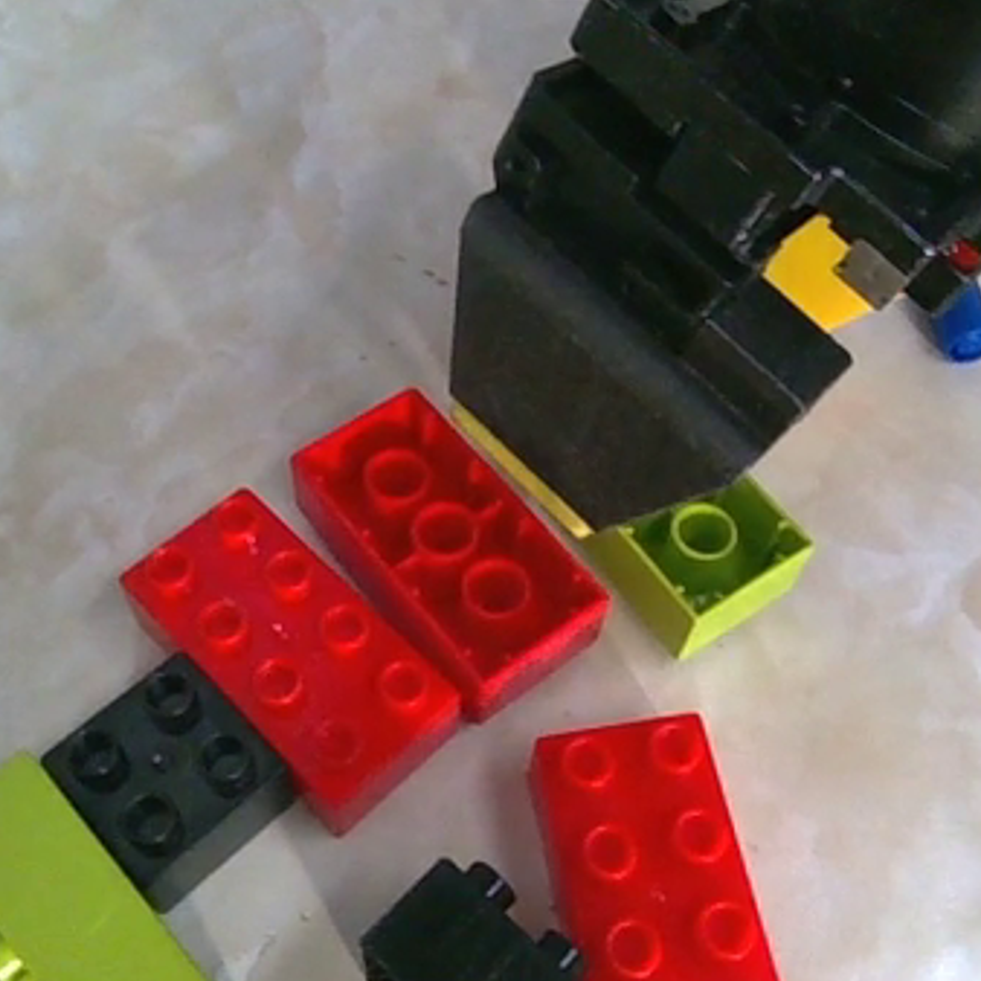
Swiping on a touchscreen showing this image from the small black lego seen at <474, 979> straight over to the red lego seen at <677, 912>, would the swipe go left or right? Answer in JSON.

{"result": "right"}

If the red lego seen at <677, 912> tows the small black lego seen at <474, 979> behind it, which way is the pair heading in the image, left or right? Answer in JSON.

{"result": "right"}

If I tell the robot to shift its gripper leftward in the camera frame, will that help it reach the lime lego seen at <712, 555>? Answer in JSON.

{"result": "no"}

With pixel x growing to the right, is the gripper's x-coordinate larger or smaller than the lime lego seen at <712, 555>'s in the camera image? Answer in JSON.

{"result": "smaller"}

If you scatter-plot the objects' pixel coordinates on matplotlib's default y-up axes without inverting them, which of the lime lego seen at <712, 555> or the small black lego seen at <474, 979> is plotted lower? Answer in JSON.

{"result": "the lime lego"}

